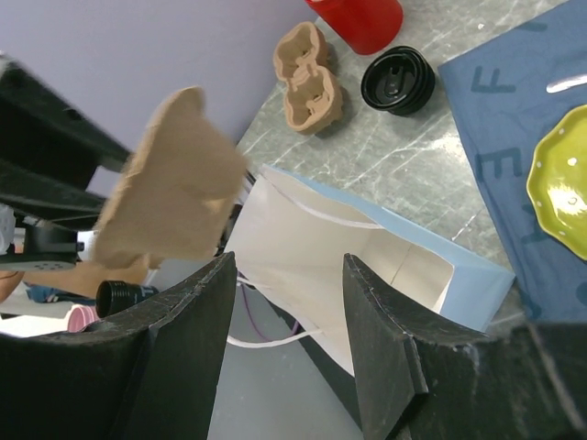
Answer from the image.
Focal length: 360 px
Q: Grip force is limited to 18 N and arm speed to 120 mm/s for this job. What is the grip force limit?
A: The grip force limit is 18 N.
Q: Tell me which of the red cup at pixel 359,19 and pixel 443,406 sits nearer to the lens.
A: Should be pixel 443,406.
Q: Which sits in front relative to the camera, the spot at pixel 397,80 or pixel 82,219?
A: That would be pixel 82,219.
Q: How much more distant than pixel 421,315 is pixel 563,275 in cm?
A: 32.6 cm more distance.
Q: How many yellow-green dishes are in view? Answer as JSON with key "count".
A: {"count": 1}
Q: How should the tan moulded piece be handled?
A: Grip it gently by an edge so that it isn't crushed.
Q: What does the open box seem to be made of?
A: It seems to be made of thin cardboard.
